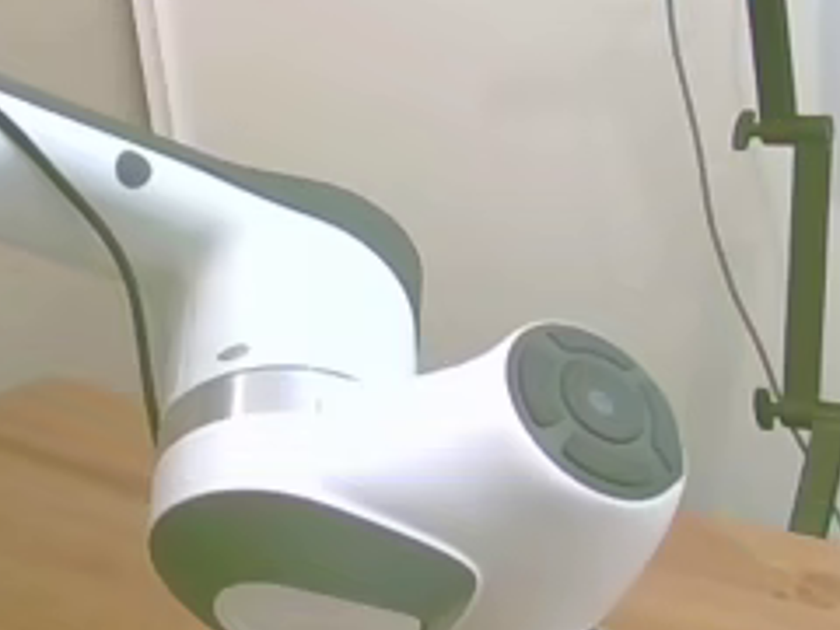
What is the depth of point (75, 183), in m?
0.49
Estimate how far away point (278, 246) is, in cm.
50.7
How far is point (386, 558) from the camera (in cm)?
44.0
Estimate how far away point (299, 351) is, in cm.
47.2
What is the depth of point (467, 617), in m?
0.48
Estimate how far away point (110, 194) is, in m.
0.49
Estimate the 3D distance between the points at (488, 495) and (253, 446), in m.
0.08
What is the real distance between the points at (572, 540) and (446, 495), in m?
0.04
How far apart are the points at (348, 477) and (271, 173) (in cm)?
13.6
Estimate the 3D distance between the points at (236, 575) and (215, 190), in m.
0.14
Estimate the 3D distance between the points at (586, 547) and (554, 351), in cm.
6.3
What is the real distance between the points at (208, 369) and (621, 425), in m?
0.14
